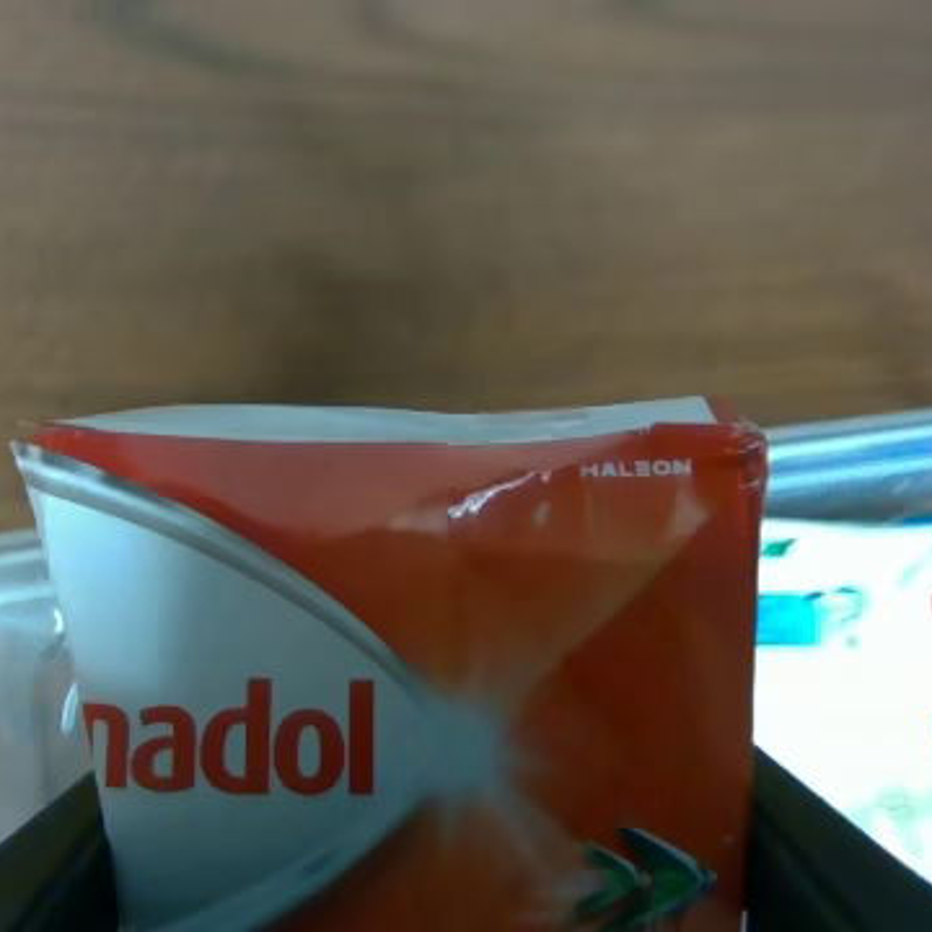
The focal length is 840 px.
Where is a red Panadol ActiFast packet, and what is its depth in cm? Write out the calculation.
Position in the image: (410, 609)
Opposite edges: (76, 665), (752, 665)
Span in the image = 752 - 76 = 676 px
True span ≈ 5.3 cm
Distance = focal length · true span / span in the image = 840 · 5.3 / 676 = 6.6 cm
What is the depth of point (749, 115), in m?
0.325
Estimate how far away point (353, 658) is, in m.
0.064
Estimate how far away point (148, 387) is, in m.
0.268
